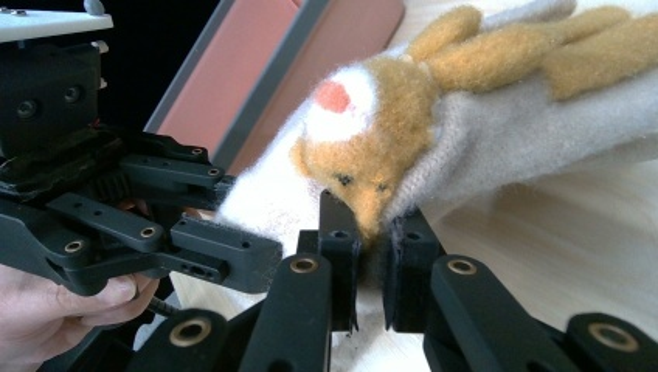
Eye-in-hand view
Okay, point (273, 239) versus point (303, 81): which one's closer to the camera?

point (273, 239)

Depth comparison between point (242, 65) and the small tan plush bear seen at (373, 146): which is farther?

point (242, 65)

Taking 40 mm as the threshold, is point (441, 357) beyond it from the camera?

yes

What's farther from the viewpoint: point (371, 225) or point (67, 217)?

point (67, 217)

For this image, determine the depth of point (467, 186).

around 99 mm

